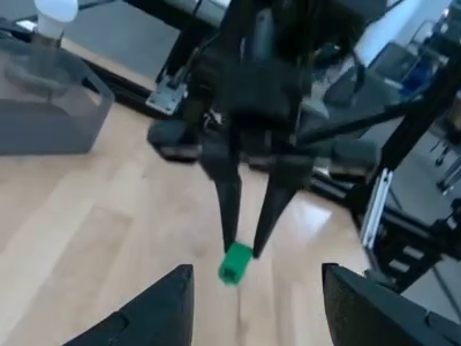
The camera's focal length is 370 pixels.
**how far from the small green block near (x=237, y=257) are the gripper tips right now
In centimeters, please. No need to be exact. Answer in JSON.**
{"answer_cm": 17}

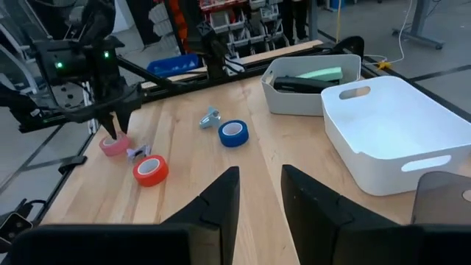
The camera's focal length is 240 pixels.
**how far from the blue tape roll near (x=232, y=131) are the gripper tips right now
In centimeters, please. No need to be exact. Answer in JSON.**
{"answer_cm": 40}

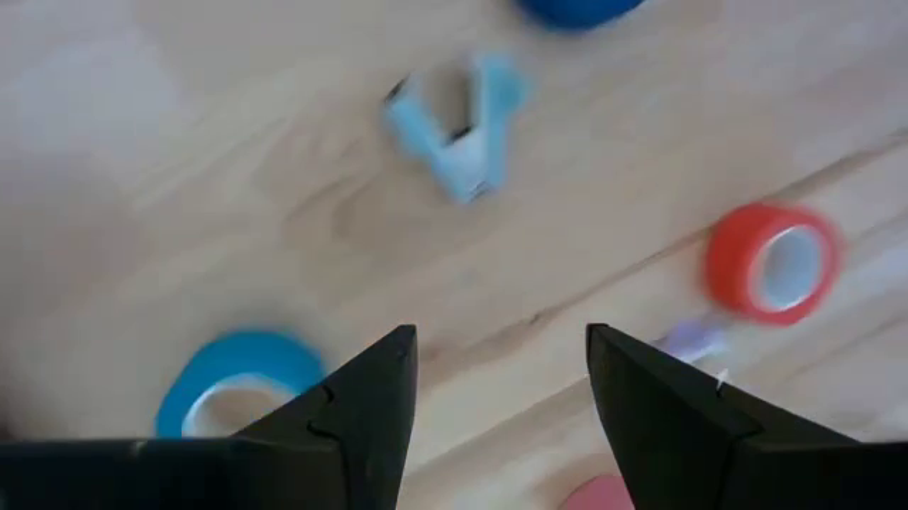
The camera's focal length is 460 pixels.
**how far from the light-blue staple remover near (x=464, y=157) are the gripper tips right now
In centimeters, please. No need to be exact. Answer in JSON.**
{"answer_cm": 9}

